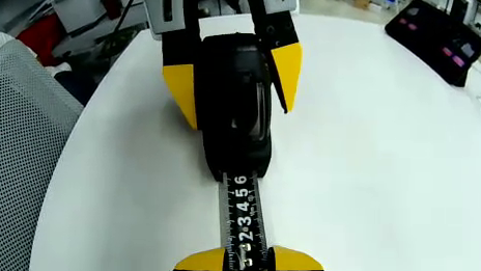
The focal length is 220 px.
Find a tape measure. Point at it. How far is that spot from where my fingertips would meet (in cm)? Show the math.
Where the fingertips would meet: at (255, 239), depth ≈ 12.5 cm
Tape measure: at (243, 228), depth ≈ 12.5 cm
Ahead = object depth − fingertip depth = 12.5 − 12.5 = 0.0 cm
Right of the fingertips ≈ -0.8 cm
Down from the fingertips ≈ -0.8 cm
Total distance = √(ahead² + right² + down²) = √(0.0² + (-0.8)² + (-0.8)²) = 1.1 cm
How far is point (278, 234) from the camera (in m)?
0.135
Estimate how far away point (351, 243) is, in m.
0.126
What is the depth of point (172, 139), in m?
0.194
